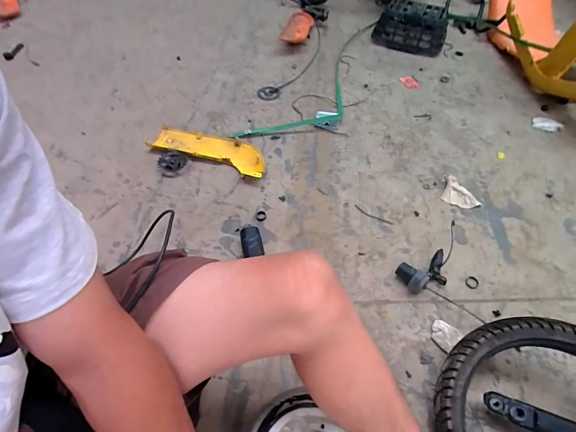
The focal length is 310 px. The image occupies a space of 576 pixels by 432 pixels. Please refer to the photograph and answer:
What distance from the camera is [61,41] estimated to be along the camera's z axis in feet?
4.151

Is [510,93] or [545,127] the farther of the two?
[510,93]

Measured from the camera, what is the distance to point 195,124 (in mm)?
999

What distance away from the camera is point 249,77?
1088 mm

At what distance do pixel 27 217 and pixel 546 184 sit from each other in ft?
3.813

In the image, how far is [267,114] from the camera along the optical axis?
3.360ft

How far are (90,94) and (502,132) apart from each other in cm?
139.4

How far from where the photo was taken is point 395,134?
0.997 meters

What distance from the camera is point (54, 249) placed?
0.820 ft

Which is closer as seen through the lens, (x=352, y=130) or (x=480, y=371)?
(x=480, y=371)

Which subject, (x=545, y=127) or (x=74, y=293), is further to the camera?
(x=545, y=127)

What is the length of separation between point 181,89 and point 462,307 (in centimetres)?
104.9

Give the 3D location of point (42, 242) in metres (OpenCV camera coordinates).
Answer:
(-0.181, 0.019, 0.244)

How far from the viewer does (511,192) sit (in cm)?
88.0

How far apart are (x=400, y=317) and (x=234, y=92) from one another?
87.2 cm

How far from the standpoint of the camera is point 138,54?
1190 mm

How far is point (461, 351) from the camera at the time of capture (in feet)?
1.908

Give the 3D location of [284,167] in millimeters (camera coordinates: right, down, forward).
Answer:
(-9, -144, 925)

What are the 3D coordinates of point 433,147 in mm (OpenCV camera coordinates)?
(469, -221, 974)

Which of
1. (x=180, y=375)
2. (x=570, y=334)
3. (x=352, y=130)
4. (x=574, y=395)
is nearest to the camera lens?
(x=180, y=375)

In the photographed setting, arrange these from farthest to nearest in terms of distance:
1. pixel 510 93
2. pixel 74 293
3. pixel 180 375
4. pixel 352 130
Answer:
1. pixel 510 93
2. pixel 352 130
3. pixel 180 375
4. pixel 74 293

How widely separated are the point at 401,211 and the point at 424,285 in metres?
0.220

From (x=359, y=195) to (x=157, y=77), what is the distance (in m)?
0.820
